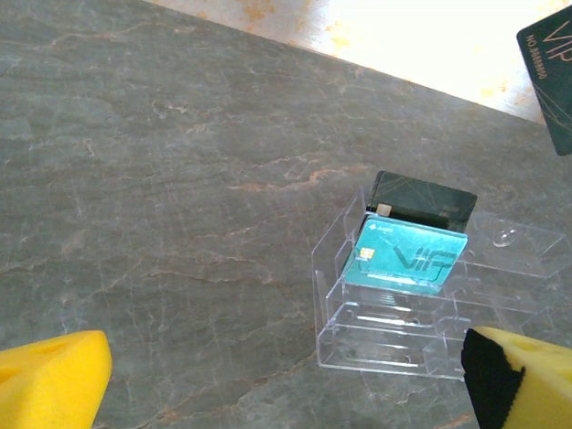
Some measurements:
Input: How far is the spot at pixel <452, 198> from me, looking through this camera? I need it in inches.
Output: Its depth is about 10.9 in.
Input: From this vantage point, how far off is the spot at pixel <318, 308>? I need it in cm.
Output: Depth: 30.7 cm.
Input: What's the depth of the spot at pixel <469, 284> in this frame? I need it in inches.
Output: The depth is 11.9 in.
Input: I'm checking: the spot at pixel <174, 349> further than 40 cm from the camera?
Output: No
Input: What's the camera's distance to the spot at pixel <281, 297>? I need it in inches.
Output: 11.9 in or so.
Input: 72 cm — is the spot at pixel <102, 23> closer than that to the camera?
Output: Yes
